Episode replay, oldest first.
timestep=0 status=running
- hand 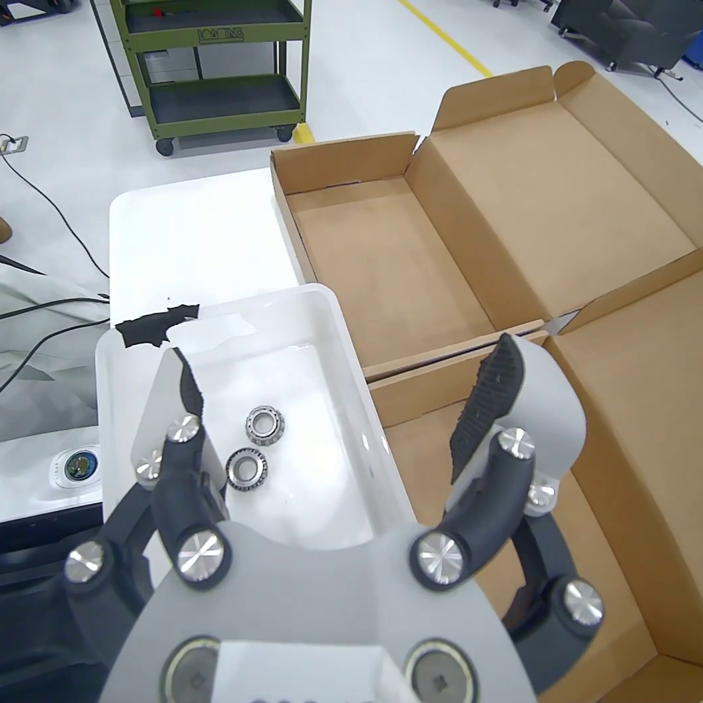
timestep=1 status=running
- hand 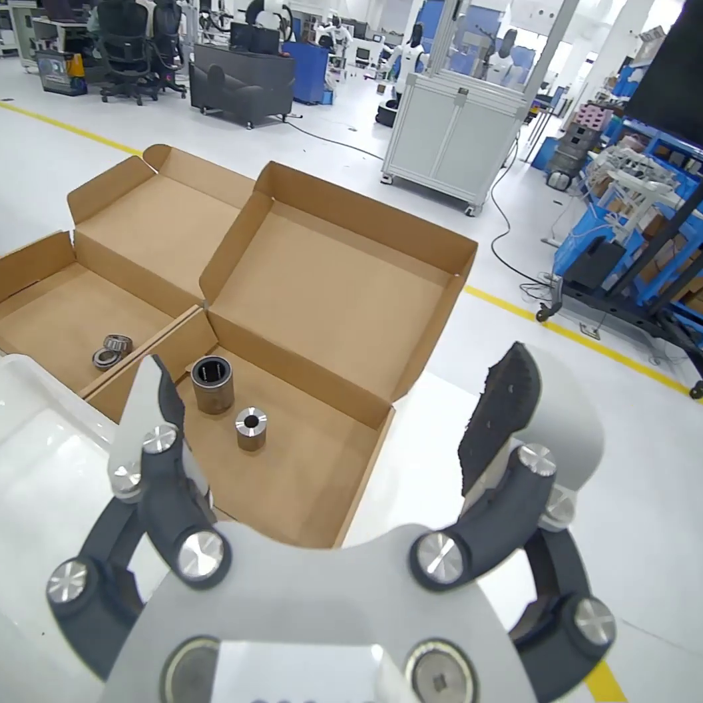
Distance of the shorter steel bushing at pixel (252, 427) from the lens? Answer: about 402 mm
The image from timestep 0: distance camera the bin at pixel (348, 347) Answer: about 257 mm
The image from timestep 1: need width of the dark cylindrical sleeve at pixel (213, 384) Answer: about 47 mm
